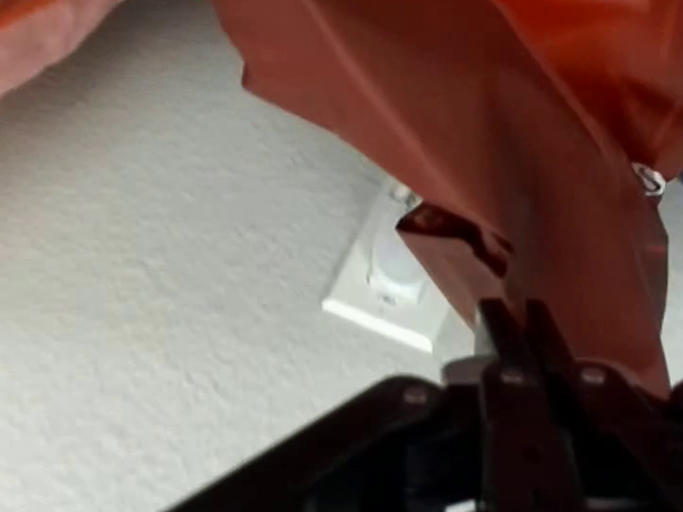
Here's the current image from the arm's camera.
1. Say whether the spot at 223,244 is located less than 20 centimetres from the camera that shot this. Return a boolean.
false
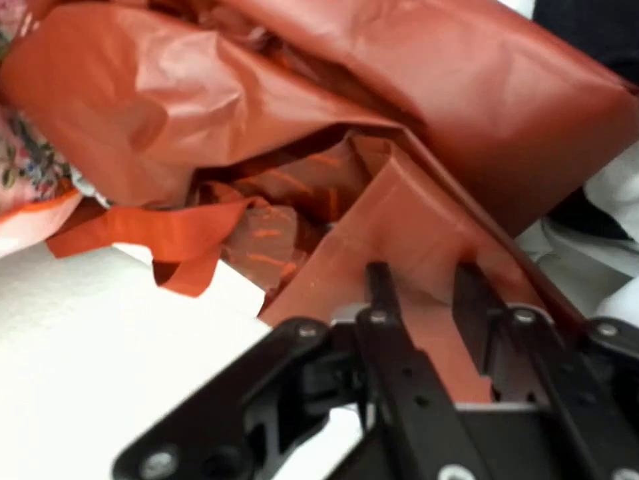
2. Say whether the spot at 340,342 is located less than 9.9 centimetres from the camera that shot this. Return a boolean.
false
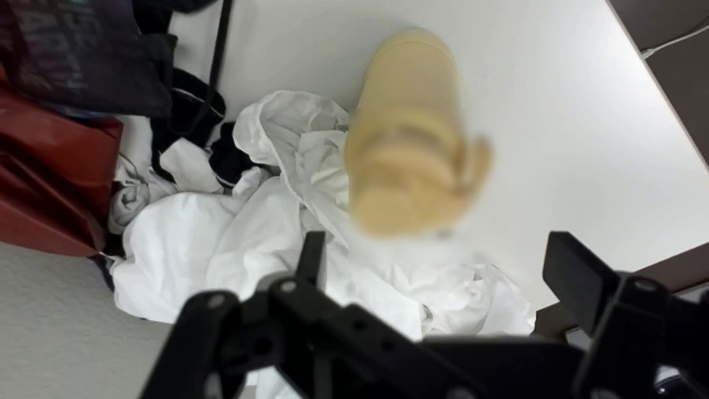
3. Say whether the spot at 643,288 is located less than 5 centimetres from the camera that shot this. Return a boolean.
false
